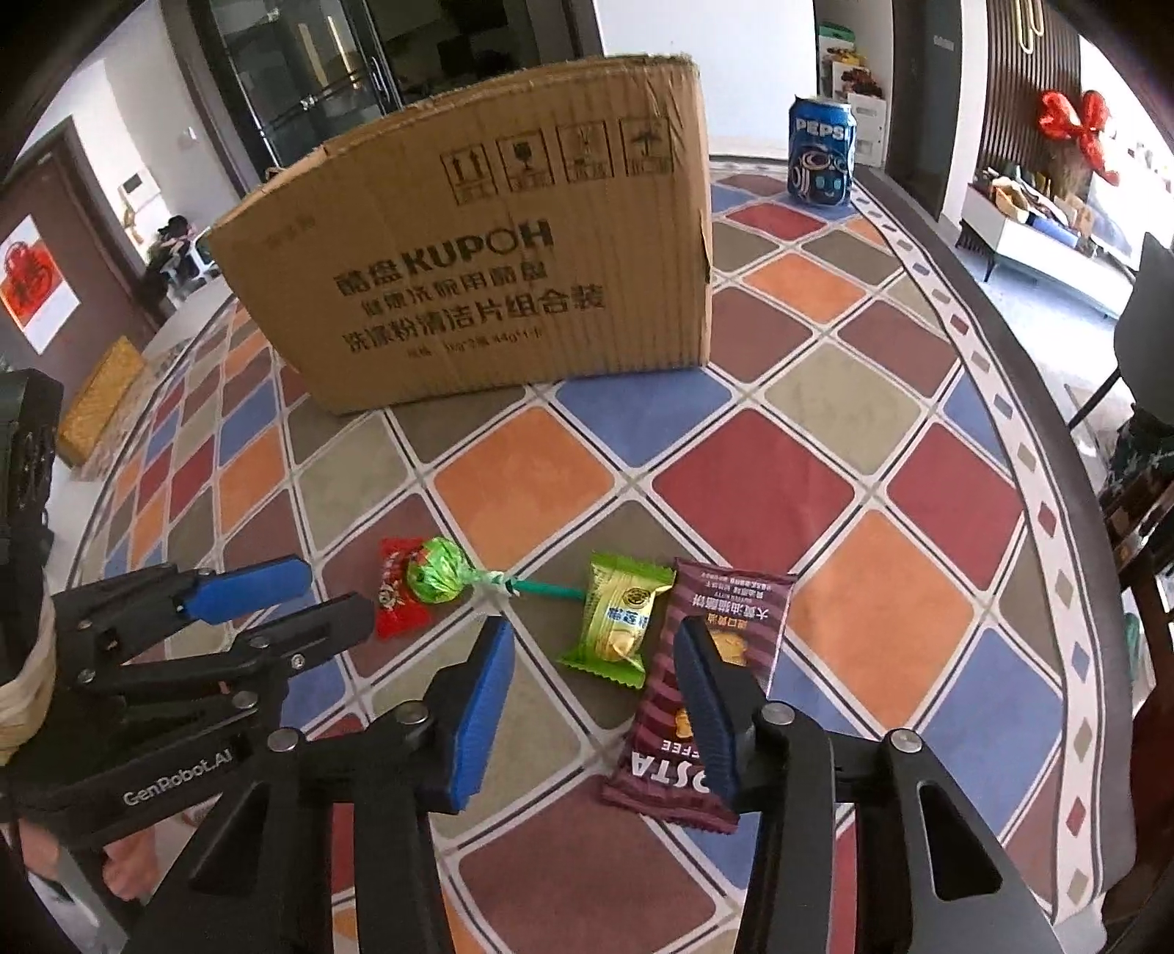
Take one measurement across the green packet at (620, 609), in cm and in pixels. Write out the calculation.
Actual span ≈ 4.2 cm
Edge pixels: (600, 675), (636, 561)
Apparent span = √((636 − 600)² + (675 − 561)²) = 120 px
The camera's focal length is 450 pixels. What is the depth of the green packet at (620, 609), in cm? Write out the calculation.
Depth = focal length × actual span ÷ apparent span = 450 × 4.2 ÷ 120 = 15.8 cm
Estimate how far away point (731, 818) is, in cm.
11.5
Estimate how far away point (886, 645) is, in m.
0.14
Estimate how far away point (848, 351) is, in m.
0.21
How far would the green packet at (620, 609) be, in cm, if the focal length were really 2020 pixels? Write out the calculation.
Depth = focal length × actual span ÷ apparent span = 2020 × 4.2 ÷ 120 = 70.7 cm
